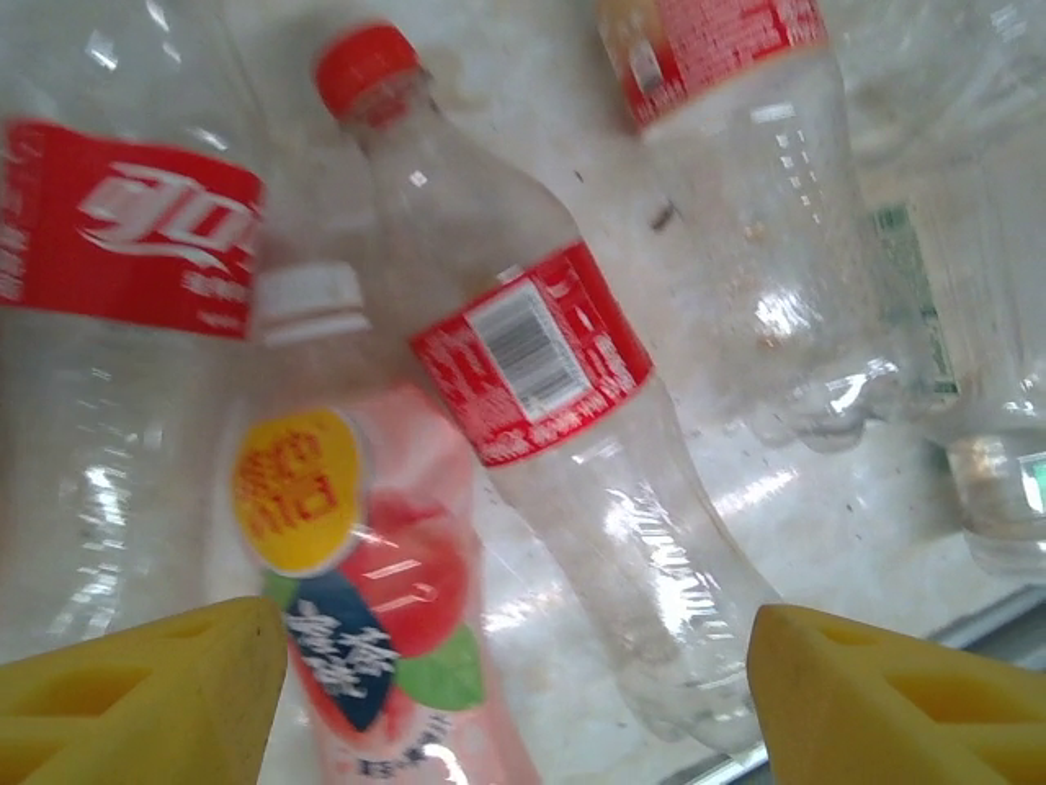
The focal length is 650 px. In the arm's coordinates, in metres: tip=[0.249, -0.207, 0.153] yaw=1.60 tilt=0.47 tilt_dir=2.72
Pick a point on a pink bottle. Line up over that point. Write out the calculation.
Pink bottle: at (368, 607)
Going straight down, the gripper lands at: (450, 512)
Error right in the image: about -0.022 m
Error up in the image: about -0.021 m
Image right, in the arm's axes = (cos(yaw), sin(yaw)) = (cos(1.60), sin(1.60)) = (-0.029, 1.000)
Image up, in the arm's axes = (-sin(yaw), cos(yaw)) = (-1.000, -0.029)
Move = error right * image right + error up * image up = -0.022 * (-0.029, 1.000) + (-0.021) * (-1.000, -0.029) = (0.022, -0.021) m
Goal = tip + move = (0.249, -0.207) + (0.022, -0.021) = (0.271, -0.228) m
Distance to move = sqrt(0.022^2 + (-0.021)^2) = 0.030 m
Lined up to begin with (within 0.02 m)? 0.030 >= 0.02, so no
